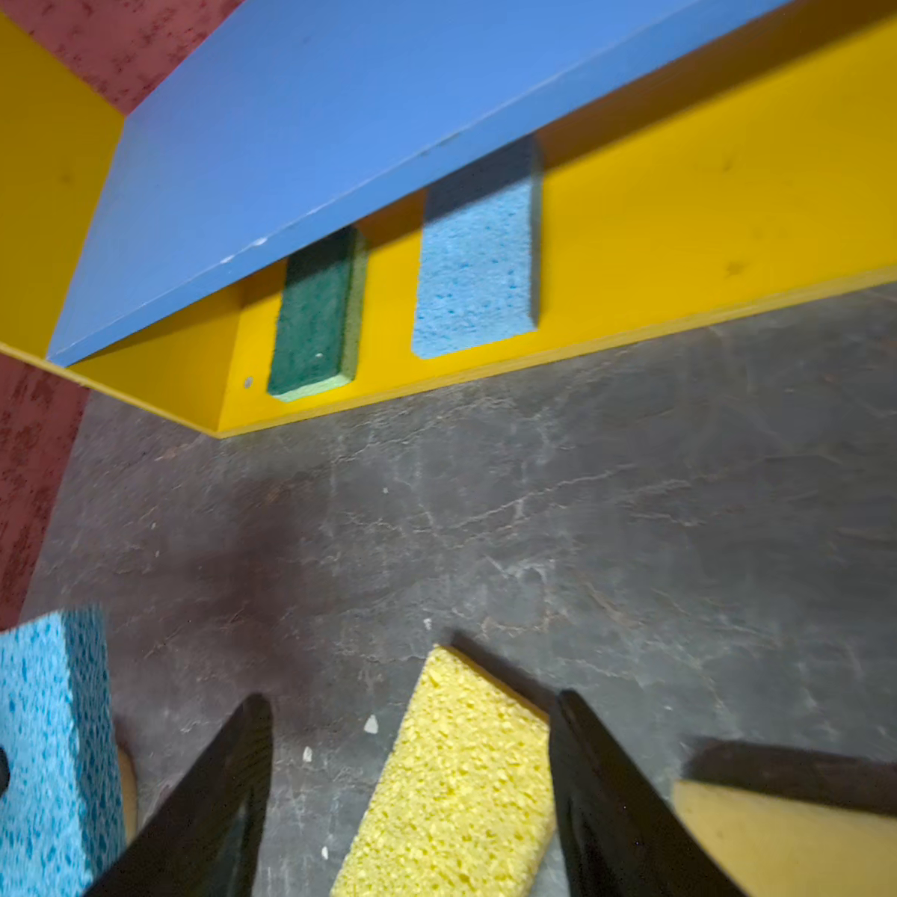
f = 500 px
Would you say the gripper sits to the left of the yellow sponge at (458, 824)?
Yep.

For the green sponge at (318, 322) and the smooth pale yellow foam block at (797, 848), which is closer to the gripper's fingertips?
The smooth pale yellow foam block.

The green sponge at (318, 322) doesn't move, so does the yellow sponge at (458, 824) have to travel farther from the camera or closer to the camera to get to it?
Farther.

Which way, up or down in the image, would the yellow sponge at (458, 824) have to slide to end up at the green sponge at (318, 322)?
Up.

